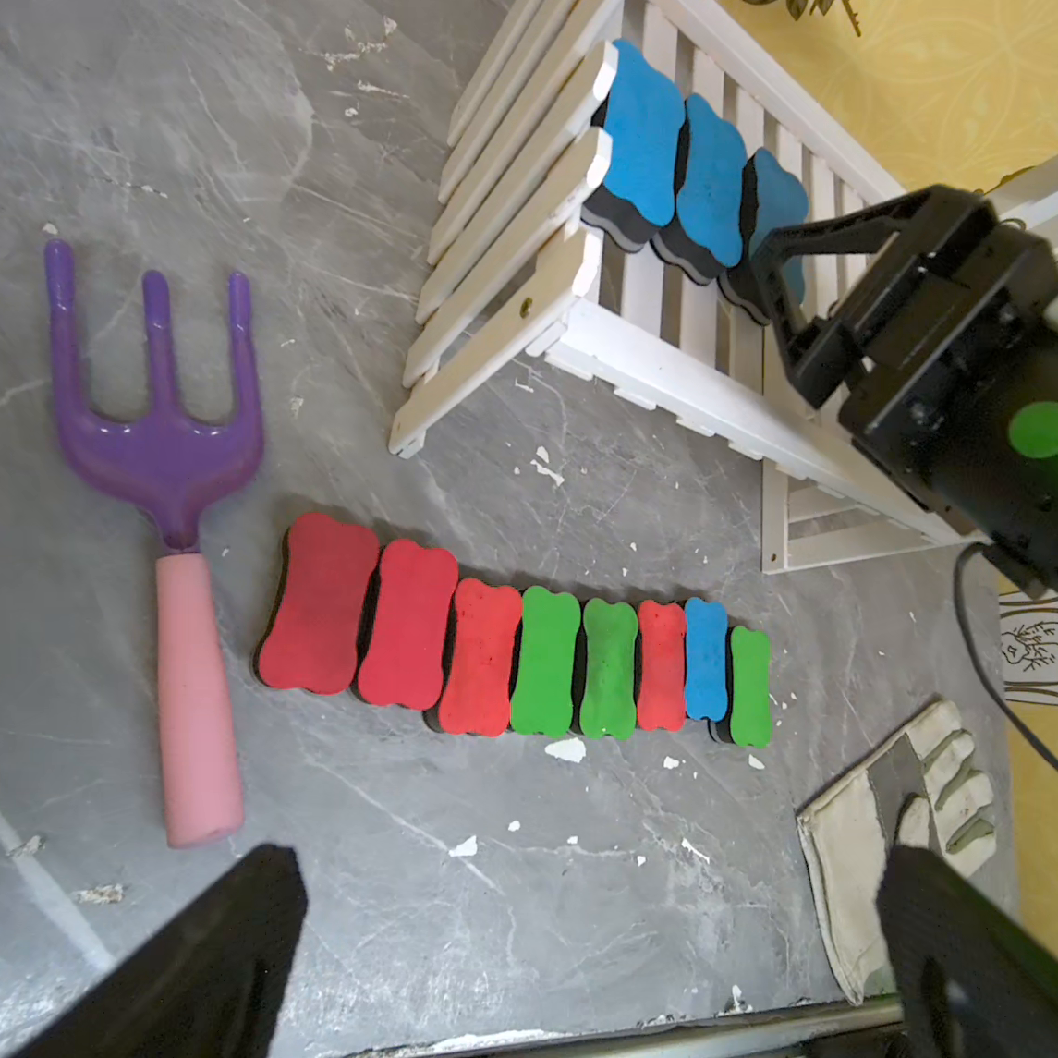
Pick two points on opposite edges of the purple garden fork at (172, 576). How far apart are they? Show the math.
Physical size ≈ 20.9 cm
Endpoints: (146, 273), (195, 844)
Size in pixels = sqrt((195 - 146)^2 + (844 - 273)^2) = 573 px
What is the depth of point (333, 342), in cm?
31.0
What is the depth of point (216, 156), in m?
0.29
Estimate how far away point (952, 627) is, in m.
0.62
